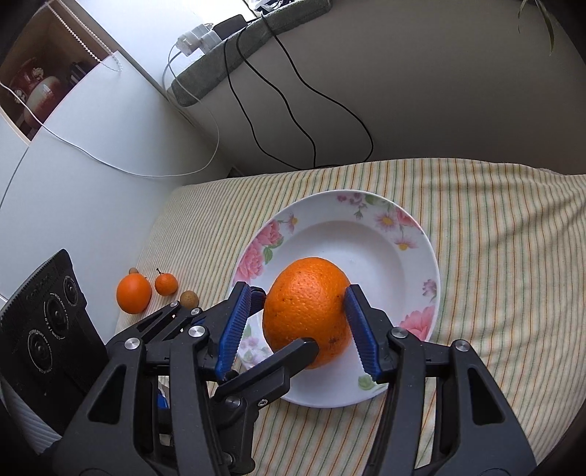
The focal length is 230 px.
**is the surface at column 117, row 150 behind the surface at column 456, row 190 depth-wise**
yes

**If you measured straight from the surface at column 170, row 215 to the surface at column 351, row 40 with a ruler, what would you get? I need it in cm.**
I get 46.7 cm.

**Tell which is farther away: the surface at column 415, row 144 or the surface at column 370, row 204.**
The surface at column 415, row 144 is the more distant one.

